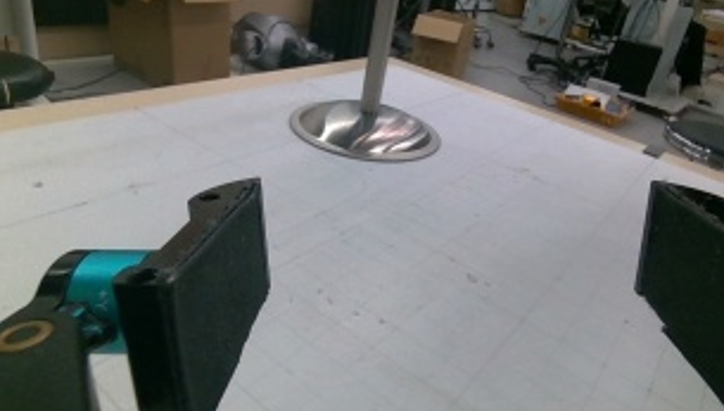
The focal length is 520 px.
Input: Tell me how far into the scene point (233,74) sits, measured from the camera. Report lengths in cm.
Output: Roughly 252.8 centimeters.
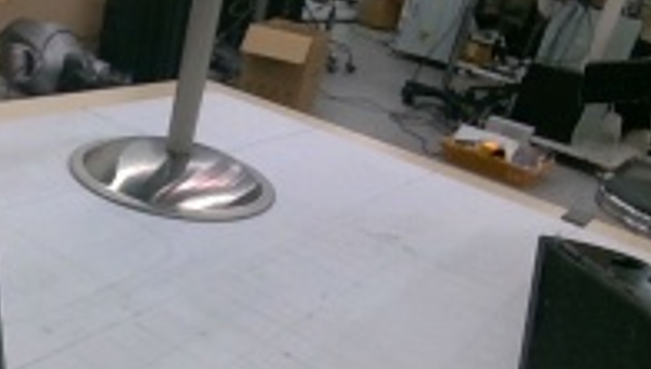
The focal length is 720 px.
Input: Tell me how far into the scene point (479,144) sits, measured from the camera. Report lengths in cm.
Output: Roughly 311.2 centimeters.
